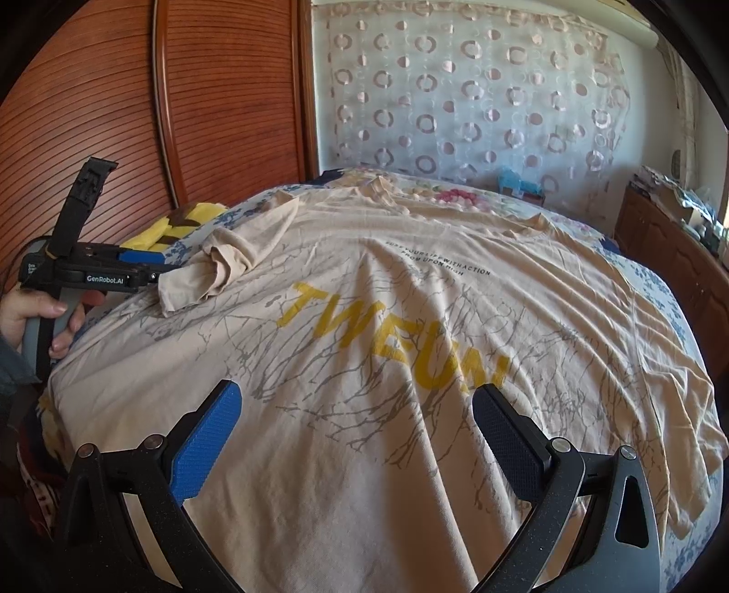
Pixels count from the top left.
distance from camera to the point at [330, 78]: 166.5cm
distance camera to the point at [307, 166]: 128.0cm
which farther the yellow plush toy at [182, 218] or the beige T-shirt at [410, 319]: the yellow plush toy
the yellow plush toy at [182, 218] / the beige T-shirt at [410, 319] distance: 60.5cm
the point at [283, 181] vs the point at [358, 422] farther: the point at [283, 181]
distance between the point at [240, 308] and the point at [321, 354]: 8.1cm
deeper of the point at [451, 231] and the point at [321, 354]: the point at [451, 231]
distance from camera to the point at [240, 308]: 20.3cm
